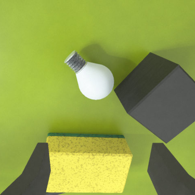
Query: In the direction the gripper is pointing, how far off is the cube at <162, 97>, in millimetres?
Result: 52 mm
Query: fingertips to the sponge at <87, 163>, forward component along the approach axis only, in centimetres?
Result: 7.1 cm
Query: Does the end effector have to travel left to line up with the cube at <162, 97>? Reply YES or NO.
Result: NO
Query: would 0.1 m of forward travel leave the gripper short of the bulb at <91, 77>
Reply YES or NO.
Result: NO
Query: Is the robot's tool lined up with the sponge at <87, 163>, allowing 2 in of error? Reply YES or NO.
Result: NO
